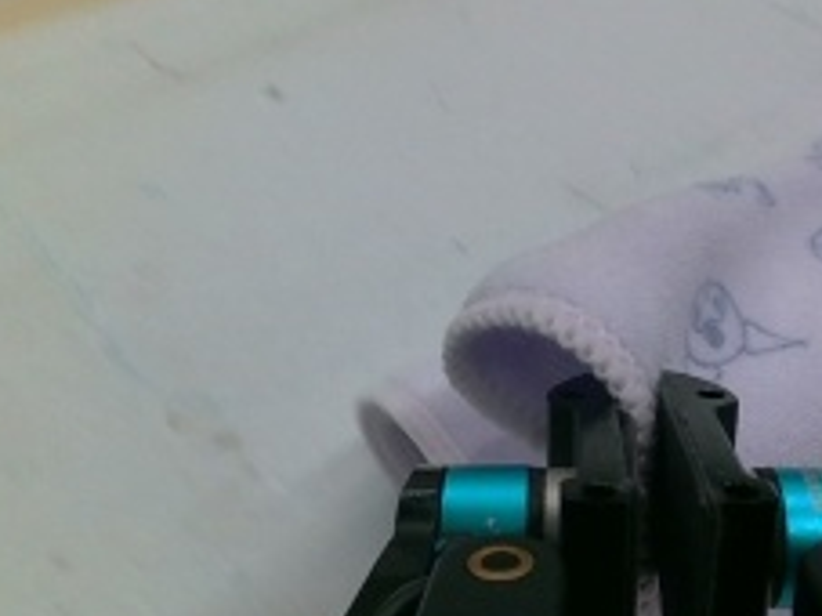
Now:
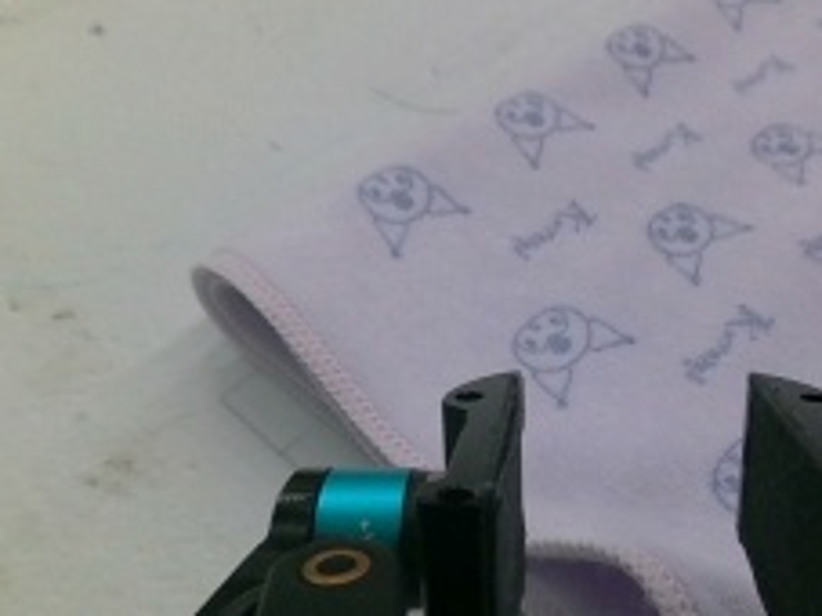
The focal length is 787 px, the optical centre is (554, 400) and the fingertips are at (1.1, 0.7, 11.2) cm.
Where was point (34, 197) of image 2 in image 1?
[200, 287]
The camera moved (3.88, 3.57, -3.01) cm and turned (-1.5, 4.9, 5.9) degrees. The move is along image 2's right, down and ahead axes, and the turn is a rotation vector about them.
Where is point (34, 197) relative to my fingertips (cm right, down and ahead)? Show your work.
In image 1: (200, 287)
Lens distortion: small
Corrected for the turn = (200, 287) rotated by (1.5, -4.9, -5.9) degrees = (103, 303)
Parallax in y = 303 - 197 = 106 px
Pixels from centre = 303 - 400 = -97 px
Depth = (focal length * move down - pixels from centre * move ahead) / parallax = (787 * 3.57 - (-97) * (-3.01)) / 106 = (2809.59 - 291.97) / 106 = 2517.62 / 106 = 23.8 cm
Right of the camera ~ -15.9 cm
Down from the camera ~ -6.2 cm
From the fingertips = (right, down, depth) - fingertips = (-15.9, -6.2, 23.8) - (1.1, 0.7, 11.2) = (-17.0, -6.9, 12.6) cm
Between the fingers? no
